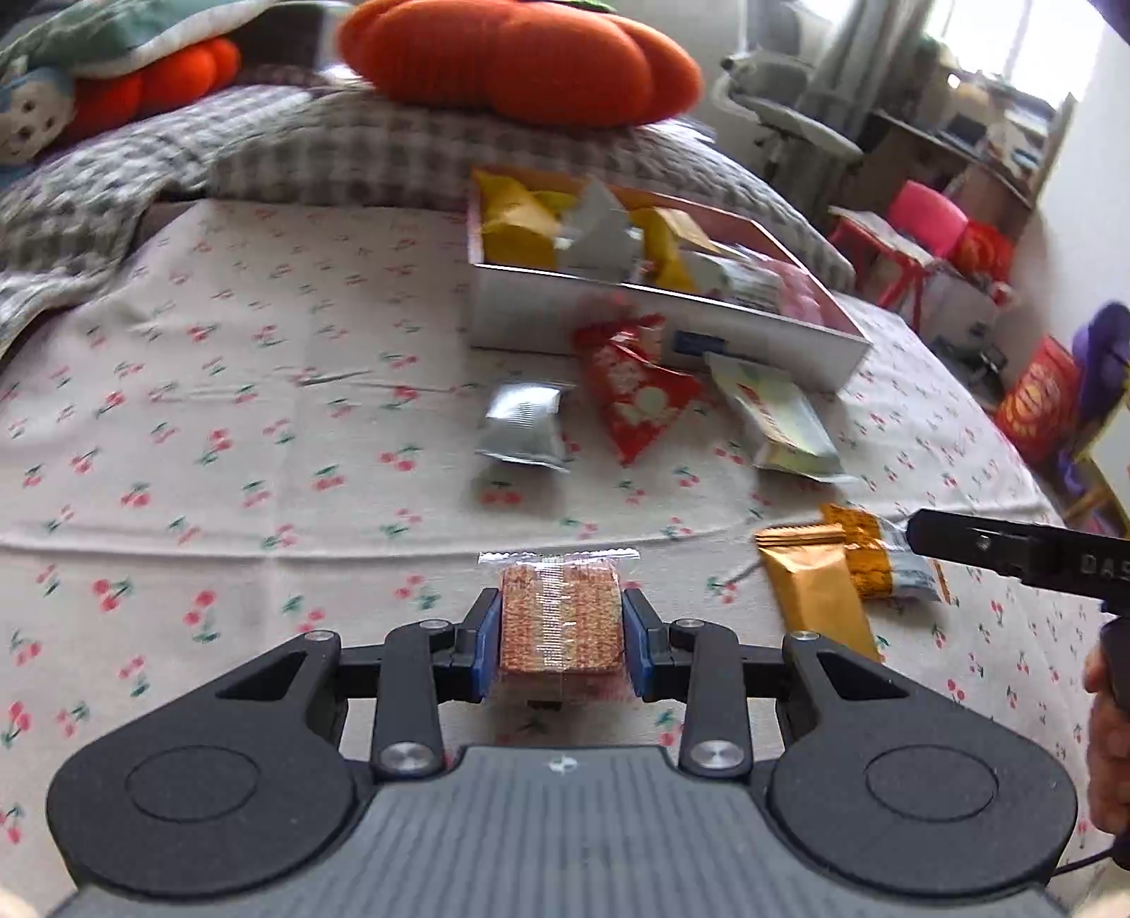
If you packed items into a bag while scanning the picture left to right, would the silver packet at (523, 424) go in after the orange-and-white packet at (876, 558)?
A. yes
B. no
B

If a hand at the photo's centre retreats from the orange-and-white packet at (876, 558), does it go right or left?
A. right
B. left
B

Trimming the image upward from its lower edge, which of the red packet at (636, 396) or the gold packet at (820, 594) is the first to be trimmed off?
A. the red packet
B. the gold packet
B

